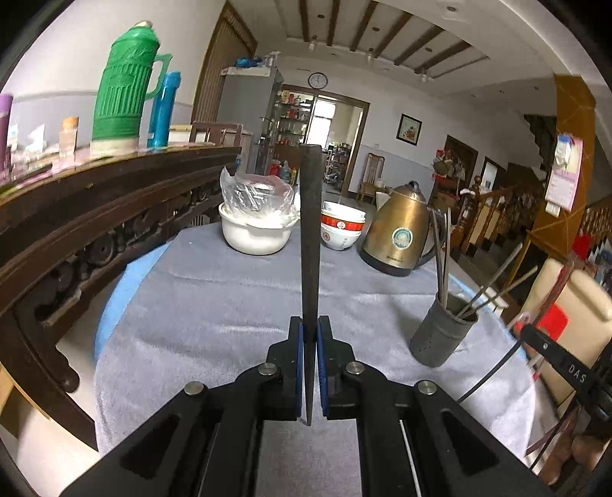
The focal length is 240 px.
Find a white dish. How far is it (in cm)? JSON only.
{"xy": [251, 240], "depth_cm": 47.4}
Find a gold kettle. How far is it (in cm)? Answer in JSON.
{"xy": [394, 244], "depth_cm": 53.1}
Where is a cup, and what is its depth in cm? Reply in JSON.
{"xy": [440, 332], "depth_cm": 28.6}
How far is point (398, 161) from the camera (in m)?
4.206
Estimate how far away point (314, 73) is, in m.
3.426
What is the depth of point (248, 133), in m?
2.099
